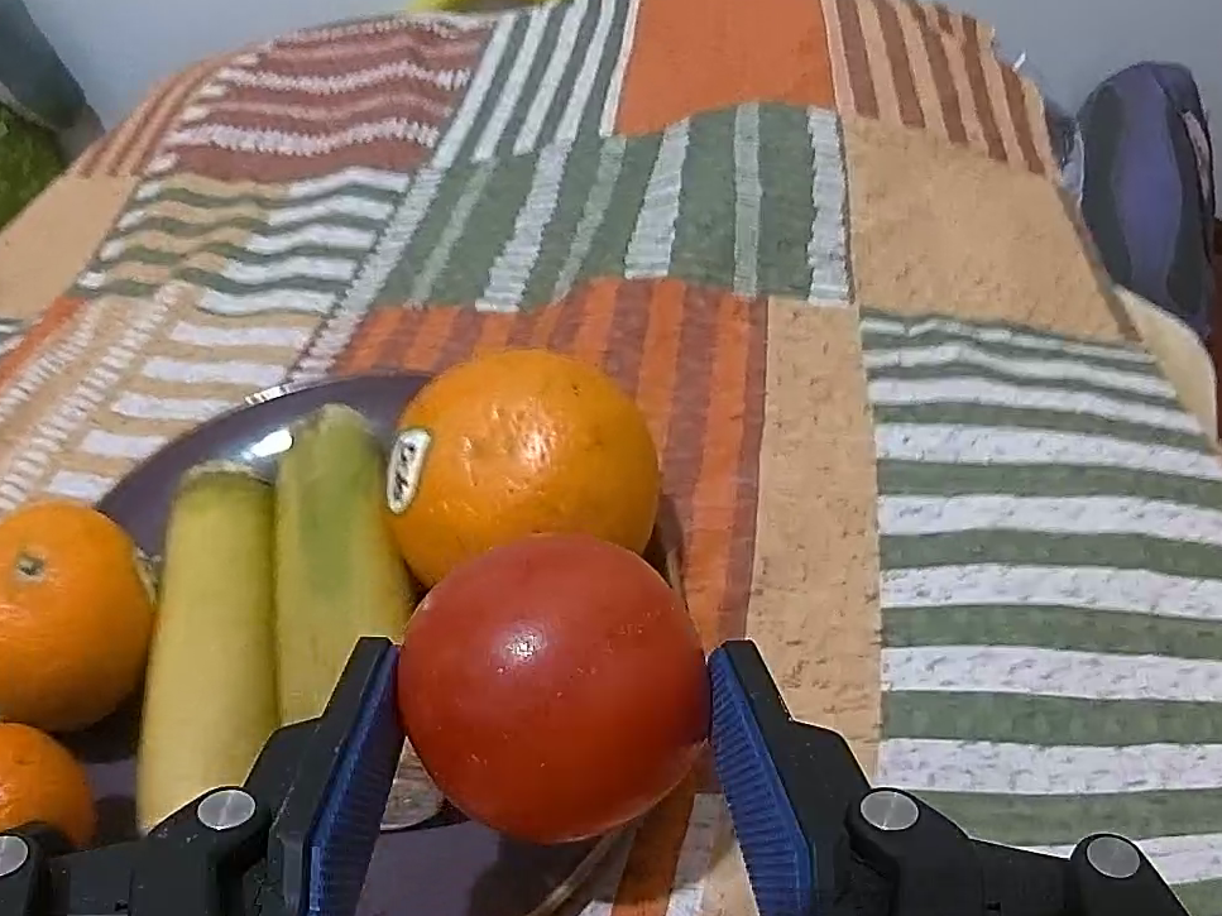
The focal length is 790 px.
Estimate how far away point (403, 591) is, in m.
0.18
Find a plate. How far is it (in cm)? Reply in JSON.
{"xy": [449, 892], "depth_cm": 14.6}
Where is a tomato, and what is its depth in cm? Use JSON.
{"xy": [547, 670], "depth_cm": 10.1}
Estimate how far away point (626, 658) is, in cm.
10.4
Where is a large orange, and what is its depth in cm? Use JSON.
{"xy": [520, 441], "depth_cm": 16.9}
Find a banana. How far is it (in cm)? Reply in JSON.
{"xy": [210, 686], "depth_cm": 16.2}
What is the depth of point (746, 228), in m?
0.28
